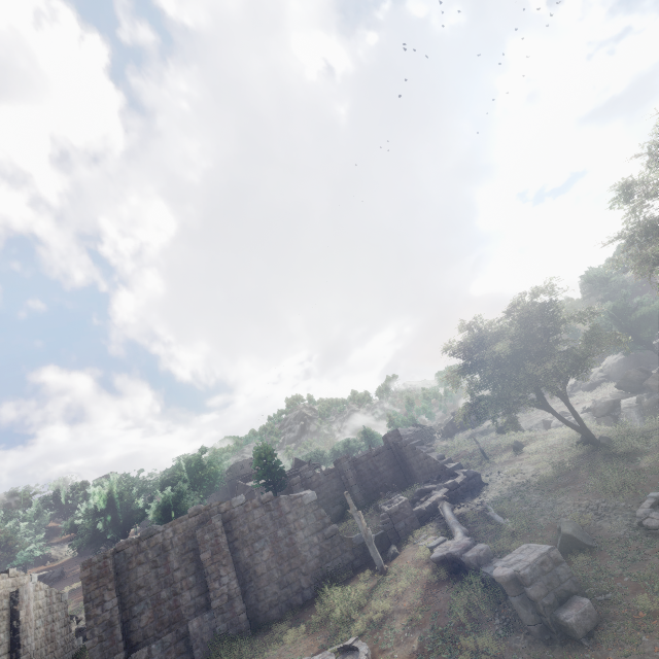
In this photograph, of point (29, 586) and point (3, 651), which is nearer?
point (3, 651)

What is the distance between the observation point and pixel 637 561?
9062mm

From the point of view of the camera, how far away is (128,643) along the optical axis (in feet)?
47.4

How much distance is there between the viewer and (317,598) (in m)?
15.2

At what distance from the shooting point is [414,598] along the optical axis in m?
11.8

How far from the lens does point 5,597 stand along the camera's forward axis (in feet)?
56.9

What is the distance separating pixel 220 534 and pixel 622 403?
49966 millimetres

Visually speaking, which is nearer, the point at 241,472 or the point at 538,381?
the point at 538,381

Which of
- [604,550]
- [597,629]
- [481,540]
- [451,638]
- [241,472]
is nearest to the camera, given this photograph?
[597,629]

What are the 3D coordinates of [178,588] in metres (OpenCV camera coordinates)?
(-7.09, 12.17, 15.48)

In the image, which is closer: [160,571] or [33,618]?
[160,571]

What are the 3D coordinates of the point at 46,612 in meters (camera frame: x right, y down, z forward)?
(-17.21, 17.21, 20.06)

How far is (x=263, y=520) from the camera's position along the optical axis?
1717 centimetres

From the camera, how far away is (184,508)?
134ft

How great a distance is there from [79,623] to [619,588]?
37.1 m

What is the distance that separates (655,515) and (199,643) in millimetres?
18043

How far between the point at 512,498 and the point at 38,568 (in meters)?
90.1

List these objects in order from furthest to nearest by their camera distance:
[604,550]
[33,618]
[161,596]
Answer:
[33,618]
[161,596]
[604,550]

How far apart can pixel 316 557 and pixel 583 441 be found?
55.4 ft

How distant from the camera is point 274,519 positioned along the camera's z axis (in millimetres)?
17250

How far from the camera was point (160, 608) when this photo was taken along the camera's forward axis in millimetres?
15086

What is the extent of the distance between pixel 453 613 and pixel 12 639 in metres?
22.2

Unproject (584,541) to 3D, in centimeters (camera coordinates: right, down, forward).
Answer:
(811, 673, 1048)
